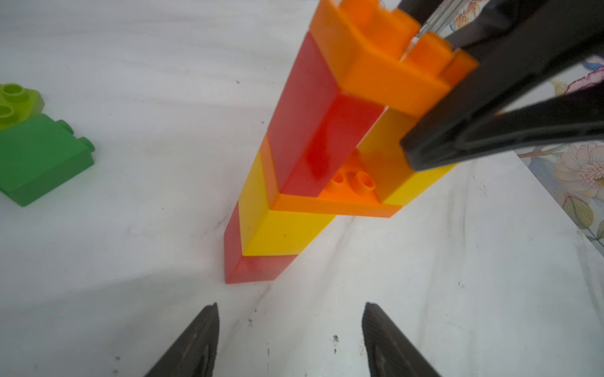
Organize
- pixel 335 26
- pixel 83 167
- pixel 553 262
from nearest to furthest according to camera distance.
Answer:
1. pixel 335 26
2. pixel 83 167
3. pixel 553 262

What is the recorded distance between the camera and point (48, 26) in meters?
0.168

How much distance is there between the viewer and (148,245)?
13.1 cm

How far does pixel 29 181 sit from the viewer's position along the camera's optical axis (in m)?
0.108

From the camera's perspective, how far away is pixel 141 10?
0.731 feet

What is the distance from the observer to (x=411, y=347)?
0.072m

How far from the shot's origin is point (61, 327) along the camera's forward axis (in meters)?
0.100

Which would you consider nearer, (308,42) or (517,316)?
(308,42)

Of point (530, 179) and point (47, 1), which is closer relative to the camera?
point (47, 1)

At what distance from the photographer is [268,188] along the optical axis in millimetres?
83

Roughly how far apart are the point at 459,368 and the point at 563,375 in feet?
0.490

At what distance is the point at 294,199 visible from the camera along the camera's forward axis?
0.079m

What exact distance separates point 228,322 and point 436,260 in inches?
8.13

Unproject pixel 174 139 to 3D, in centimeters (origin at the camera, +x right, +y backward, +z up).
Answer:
(-9.7, -17.0, 3.5)

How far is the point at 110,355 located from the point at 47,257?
55 millimetres

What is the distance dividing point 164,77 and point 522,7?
0.226 m

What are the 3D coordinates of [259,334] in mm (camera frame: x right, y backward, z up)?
(-25, -135, -80)

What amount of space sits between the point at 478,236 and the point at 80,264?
379 millimetres

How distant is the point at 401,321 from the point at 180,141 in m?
0.215

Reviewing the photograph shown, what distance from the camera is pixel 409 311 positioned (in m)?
0.193

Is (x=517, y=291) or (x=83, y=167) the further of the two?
(x=517, y=291)

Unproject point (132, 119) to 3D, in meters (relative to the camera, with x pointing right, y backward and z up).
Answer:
(-0.124, -0.163, 0.047)

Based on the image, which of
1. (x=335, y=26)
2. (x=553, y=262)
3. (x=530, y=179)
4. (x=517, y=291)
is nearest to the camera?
(x=335, y=26)
